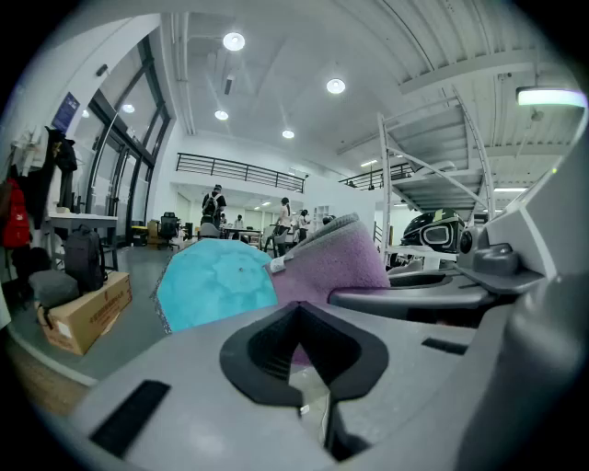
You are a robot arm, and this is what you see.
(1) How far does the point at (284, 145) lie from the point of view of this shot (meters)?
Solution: 6.678 meters.
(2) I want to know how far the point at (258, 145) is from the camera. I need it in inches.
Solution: Depth: 242.3 inches.
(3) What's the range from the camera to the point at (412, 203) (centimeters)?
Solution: The point at (412, 203) sits about 106.5 centimeters away.
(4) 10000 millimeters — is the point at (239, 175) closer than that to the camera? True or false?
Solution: True
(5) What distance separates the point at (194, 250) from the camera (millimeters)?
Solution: I'd say 791 millimeters.
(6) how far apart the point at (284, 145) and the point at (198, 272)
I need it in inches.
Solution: It comes to 304.8 inches.
